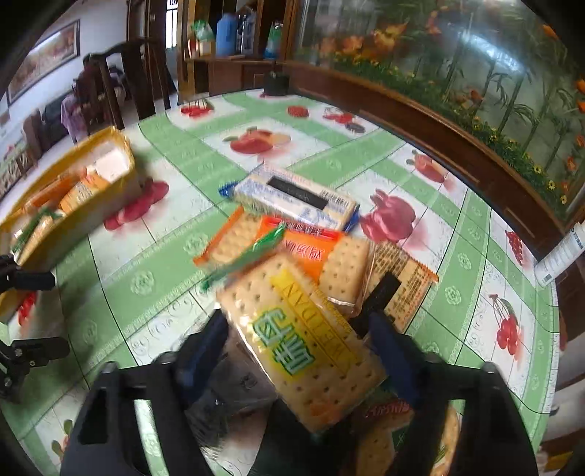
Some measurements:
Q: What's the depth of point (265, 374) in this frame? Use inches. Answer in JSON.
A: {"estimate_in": 3.7}
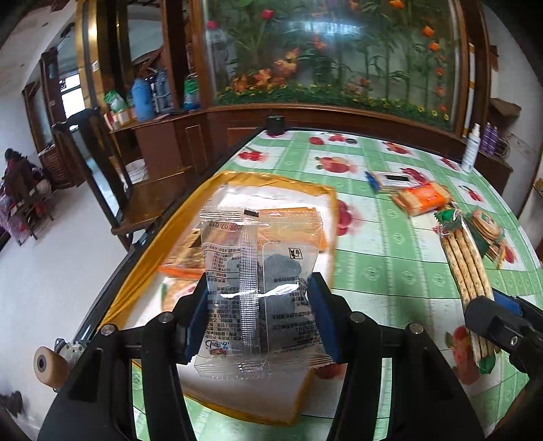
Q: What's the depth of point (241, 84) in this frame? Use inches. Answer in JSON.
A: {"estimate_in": 45.5}
